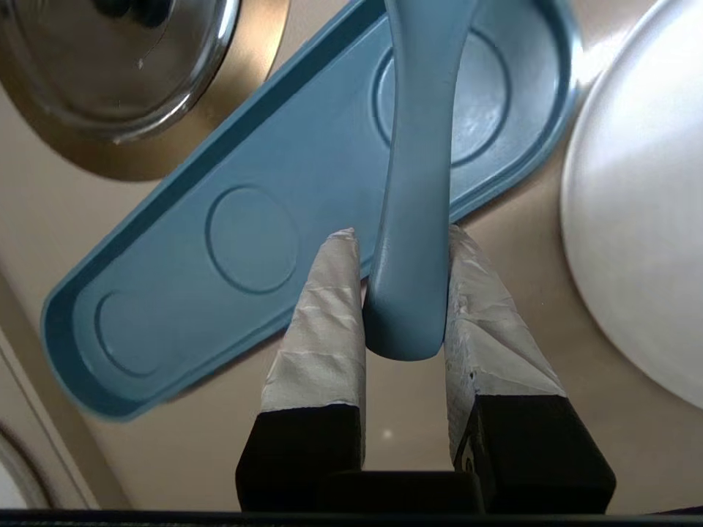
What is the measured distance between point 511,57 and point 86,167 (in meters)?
0.322

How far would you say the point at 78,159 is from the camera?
37.9 centimetres

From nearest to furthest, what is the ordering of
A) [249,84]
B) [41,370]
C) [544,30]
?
1. [544,30]
2. [249,84]
3. [41,370]

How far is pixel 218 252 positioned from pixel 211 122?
88mm

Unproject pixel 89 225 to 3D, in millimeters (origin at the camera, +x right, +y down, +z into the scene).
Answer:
(-215, -31, 392)

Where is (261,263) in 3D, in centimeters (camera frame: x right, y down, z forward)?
(-6.0, 0.0, 32.0)

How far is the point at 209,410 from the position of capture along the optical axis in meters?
0.393

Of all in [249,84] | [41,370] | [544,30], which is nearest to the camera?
[544,30]

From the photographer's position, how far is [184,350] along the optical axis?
0.364m

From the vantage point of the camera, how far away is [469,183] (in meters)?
0.262

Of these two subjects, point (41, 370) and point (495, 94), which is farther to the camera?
point (41, 370)

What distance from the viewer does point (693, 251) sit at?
0.241 metres

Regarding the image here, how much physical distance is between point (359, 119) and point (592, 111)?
0.399 feet

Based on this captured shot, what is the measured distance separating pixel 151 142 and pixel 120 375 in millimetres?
191

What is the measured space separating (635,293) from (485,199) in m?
0.095

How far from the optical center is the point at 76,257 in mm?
406

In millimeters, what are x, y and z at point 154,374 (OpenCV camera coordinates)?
(-158, 89, 380)

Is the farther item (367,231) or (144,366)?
(144,366)

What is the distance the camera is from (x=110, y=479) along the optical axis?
1.507 ft

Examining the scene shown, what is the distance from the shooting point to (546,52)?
0.233m

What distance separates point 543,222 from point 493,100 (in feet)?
0.240

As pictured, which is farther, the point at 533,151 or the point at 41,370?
the point at 41,370

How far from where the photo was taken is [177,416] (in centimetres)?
40.9
